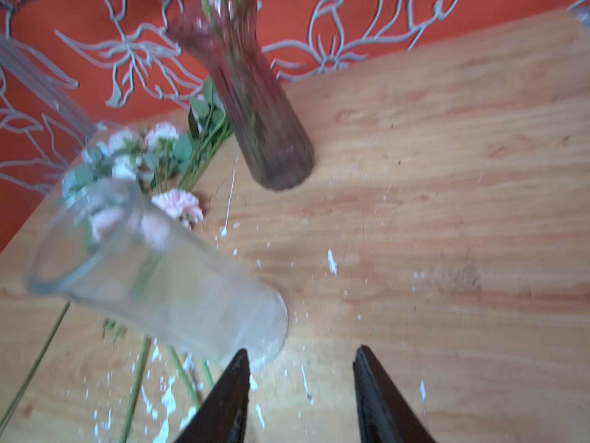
Input: depth from camera for pixel 550,231
Report lengths in centimetres.
Output: 23.9 cm
Input: Would you say pixel 383,415 lies more than 8.7 cm from where the camera is?
Output: No
Input: Estimate depth: pixel 569,431. Report lengths in centimetres.
Output: 17.3 cm
Input: Which would the camera see as farther away: pixel 517,84 or pixel 317,99?
Output: Pixel 317,99
Input: What's the range from the camera to pixel 423,337, in centimetres?
Output: 23.1 cm
